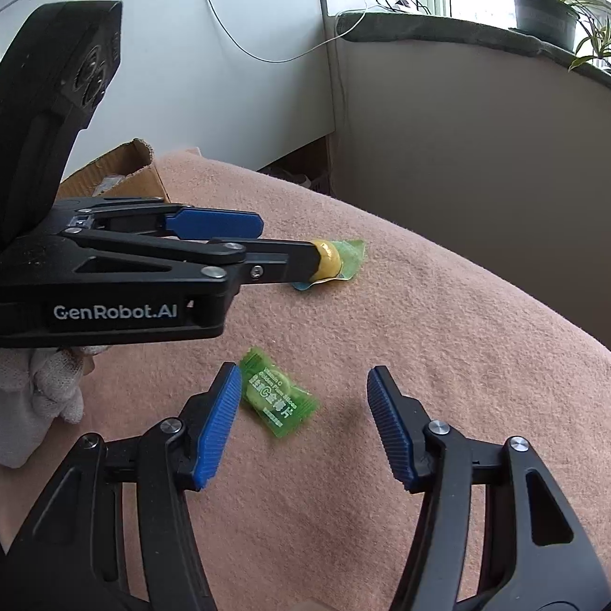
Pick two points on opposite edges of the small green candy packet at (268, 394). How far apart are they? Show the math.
Actual span ≈ 2.3 cm
Opposite edges: (254, 411), (286, 375)
Apparent span = √((286 - 254)² + (411 - 375)²) = 48 px
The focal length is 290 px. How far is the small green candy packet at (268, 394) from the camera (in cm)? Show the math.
Depth = focal length · actual span / apparent span = 290 · 2.3 / 48 = 13.9 cm
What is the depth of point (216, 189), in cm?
26.6
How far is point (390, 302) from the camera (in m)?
0.16
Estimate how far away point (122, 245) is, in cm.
8.1
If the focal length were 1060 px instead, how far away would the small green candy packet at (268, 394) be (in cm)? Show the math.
Depth = focal length · actual span / apparent span = 1060 · 2.3 / 48 = 50.8 cm
